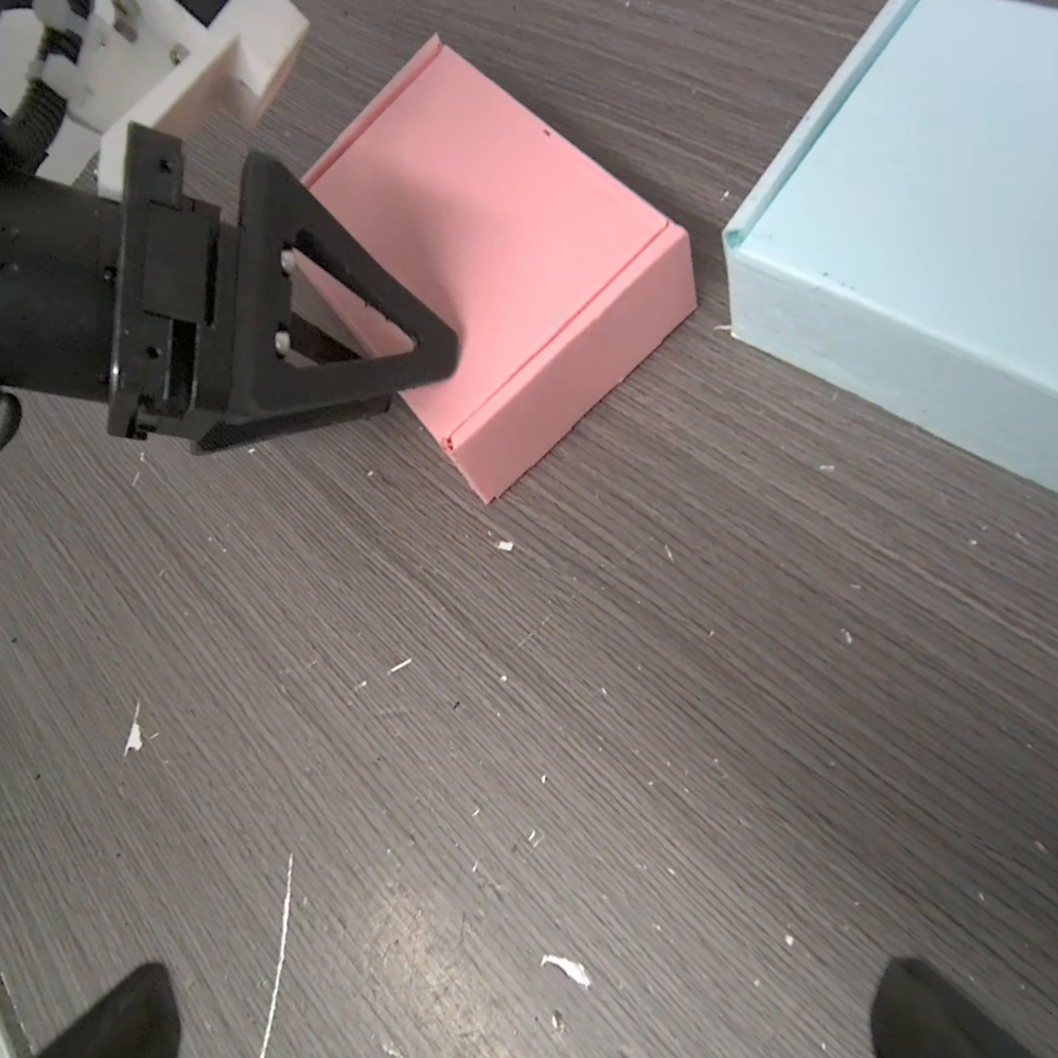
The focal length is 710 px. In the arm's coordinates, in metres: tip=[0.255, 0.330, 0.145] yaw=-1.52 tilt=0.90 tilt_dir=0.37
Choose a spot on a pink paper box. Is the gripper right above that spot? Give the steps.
Pink paper box: at (504, 227)
Spot straight below the gripper: (689, 936)
Error right in the image ≈ -0.039 m
Error up in the image ≈ 0.221 m
Image right, in the arm's axes = (cos(yaw), sin(yaw)) = (cos(-1.52), sin(-1.52)) = (0.051, -0.999)
Image up, in the arm's axes = (-sin(yaw), cos(yaw)) = (0.999, 0.051)
Move = error right × image right + error up × image up = -0.039 × (0.051, -0.999) + 0.221 × (0.999, 0.051) = (0.219, 0.050) m
Target = tip + move = (0.255, 0.330) + (0.219, 0.050) = (0.474, 0.380) m
Distance to move = √(0.219² + 0.050²) = 0.225 m
Lined up (within 0.02 m)? 0.225 ≥ 0.02, so no
